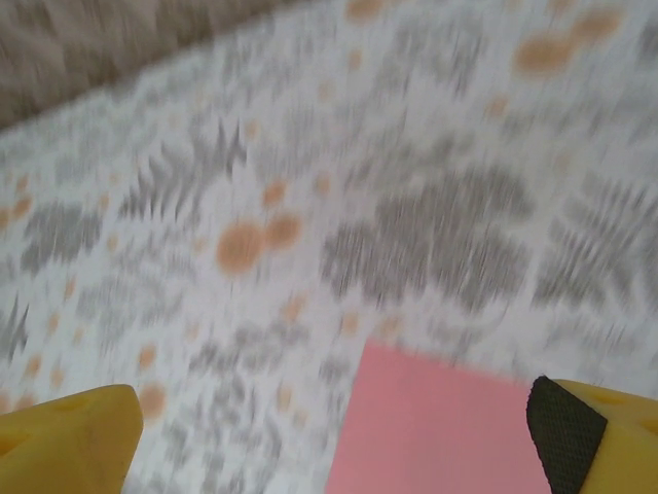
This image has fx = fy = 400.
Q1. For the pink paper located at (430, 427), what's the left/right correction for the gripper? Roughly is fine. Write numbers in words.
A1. Six centimetres right

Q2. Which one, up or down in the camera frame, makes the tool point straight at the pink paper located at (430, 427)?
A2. Down

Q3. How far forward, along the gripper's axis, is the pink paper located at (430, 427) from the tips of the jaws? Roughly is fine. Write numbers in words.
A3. Ten centimetres

